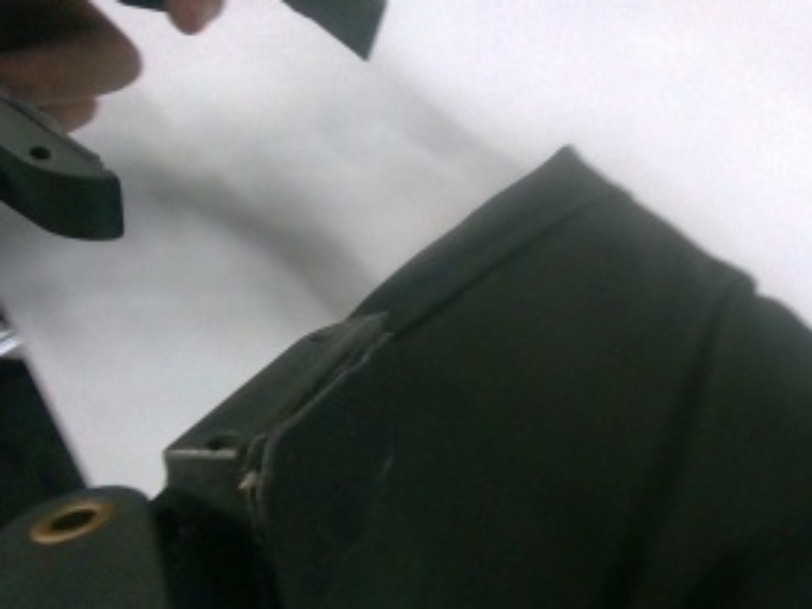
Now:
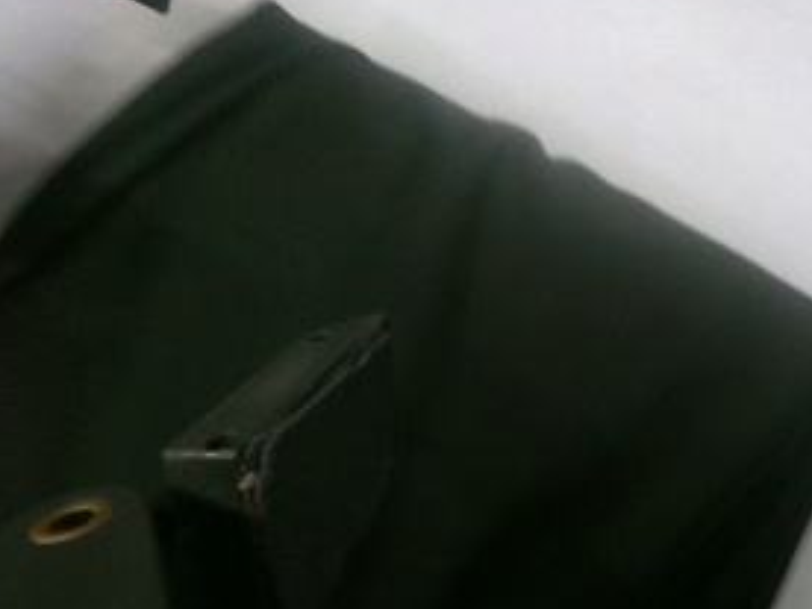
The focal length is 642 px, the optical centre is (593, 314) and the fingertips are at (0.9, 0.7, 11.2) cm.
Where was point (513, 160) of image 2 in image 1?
[741, 292]
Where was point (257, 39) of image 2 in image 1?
[554, 180]
